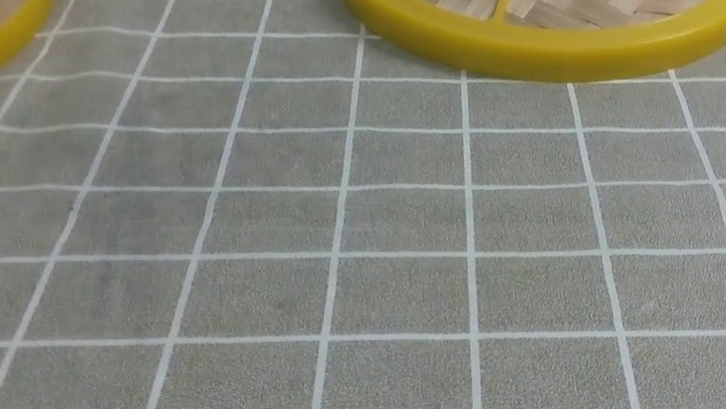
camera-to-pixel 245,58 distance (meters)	0.444
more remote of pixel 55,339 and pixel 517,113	pixel 517,113
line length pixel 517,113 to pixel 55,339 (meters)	0.207
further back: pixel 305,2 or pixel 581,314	pixel 305,2
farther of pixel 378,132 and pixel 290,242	pixel 378,132
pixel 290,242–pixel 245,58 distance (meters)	0.136
